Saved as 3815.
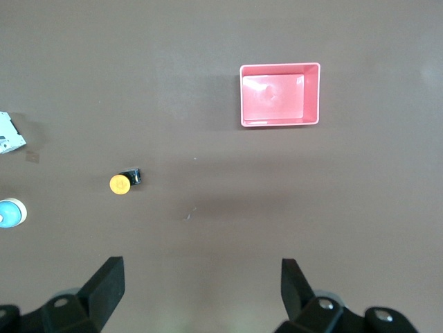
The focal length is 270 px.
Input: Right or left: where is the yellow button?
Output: left
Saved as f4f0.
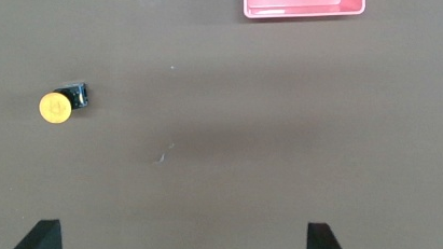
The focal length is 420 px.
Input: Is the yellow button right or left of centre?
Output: left
